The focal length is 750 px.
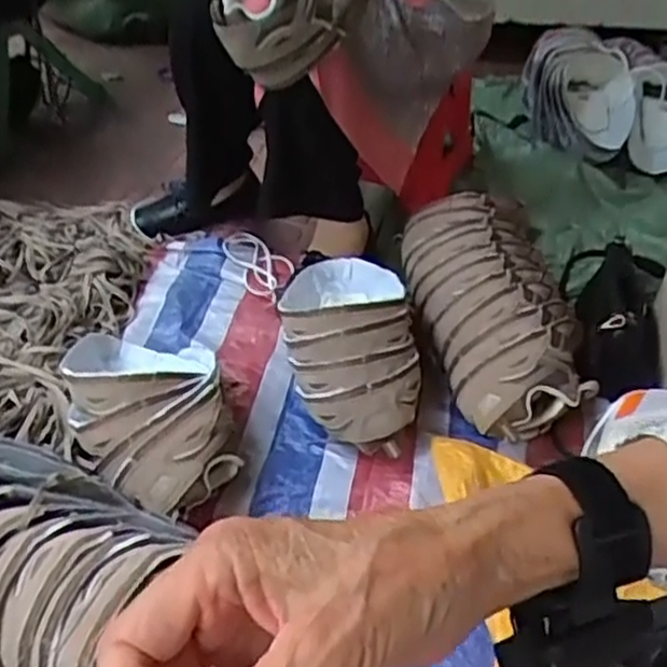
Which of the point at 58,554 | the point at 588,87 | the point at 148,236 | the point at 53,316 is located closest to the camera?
the point at 58,554

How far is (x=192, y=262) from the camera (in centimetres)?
132.6

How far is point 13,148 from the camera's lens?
64.32 inches

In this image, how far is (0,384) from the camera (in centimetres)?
104.3

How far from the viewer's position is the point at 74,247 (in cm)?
126.0

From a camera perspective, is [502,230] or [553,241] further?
[553,241]

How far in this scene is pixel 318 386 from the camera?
96.6 cm

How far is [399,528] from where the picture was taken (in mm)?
260

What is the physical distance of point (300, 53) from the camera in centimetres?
100.3

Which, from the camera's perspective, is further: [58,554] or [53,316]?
[53,316]

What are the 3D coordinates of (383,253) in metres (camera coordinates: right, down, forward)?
(0.098, -0.157, 1.476)

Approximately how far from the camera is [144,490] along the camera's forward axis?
2.757 feet

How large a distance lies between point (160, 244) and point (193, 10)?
1.594ft

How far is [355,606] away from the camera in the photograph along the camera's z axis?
0.788 feet

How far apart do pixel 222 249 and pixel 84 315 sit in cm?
28.2

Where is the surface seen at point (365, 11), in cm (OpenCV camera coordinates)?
(4.6, -45.5, 105.0)

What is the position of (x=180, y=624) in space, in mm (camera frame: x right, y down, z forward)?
(-49, 94, 248)

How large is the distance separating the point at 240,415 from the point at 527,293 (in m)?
0.447

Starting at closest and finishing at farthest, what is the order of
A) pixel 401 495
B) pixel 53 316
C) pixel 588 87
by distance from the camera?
1. pixel 401 495
2. pixel 53 316
3. pixel 588 87

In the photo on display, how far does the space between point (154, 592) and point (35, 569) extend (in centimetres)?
51.9

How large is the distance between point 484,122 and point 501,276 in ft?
2.540

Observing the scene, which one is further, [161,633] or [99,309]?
[99,309]

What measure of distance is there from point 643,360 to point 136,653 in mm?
1187
